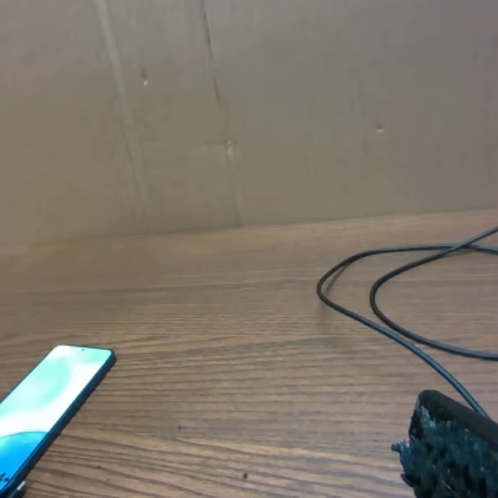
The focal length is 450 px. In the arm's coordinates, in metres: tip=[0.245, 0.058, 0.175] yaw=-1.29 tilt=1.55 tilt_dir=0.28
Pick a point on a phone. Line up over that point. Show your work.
Phone: pixel (40, 407)
Going straight down, the gripper lands: below the picture
Error right in the picture ≈ -0.171 m
Error up in the picture ≈ 0.209 m
Picture right, in the arm's axes = (cos(yaw), sin(yaw)) = (cos(-1.29), sin(-1.29)) = (0.277, -0.961)
Picture up, in the arm's axes = (-sin(yaw), cos(yaw)) = (0.961, 0.277)
Move = error right × picture right + error up × picture up = -0.171 × (0.277, -0.961) + 0.209 × (0.961, 0.277) = (0.153, 0.222) m
New position = tip + move = (0.245, 0.058) + (0.153, 0.222) = (0.398, 0.280) m
Distance to move = √(0.153² + 0.222²) = 0.270 m
Lined up already (within 0.02 m)? 0.270 ≥ 0.02, so no
